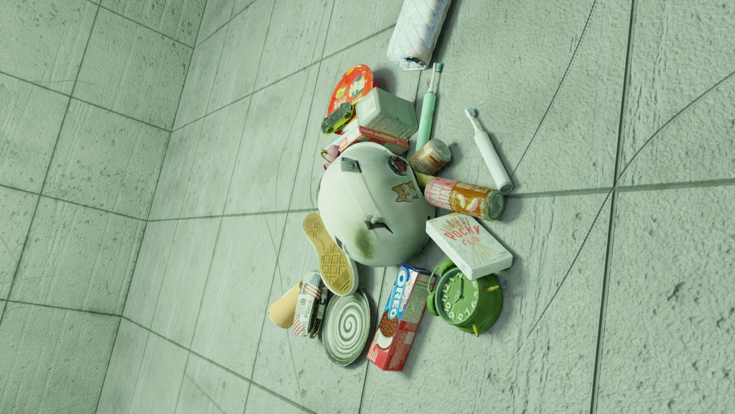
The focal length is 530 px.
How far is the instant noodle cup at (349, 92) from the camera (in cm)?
137.7
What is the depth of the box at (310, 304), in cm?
127.7
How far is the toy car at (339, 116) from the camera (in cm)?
133.7
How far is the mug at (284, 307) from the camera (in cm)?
136.0
